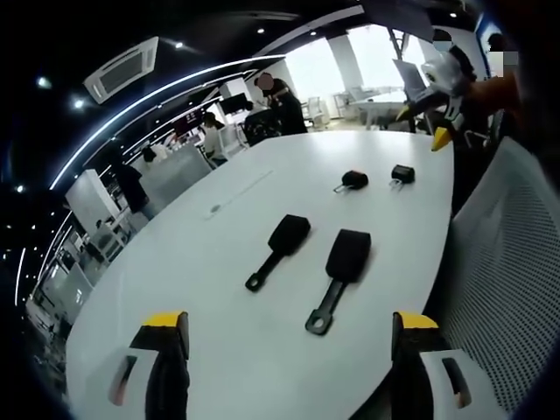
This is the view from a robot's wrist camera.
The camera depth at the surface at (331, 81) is 3.33 metres.
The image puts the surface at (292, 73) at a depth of 3.66 metres.
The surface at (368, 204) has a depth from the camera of 0.33 metres.
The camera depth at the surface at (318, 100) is 3.57 metres.
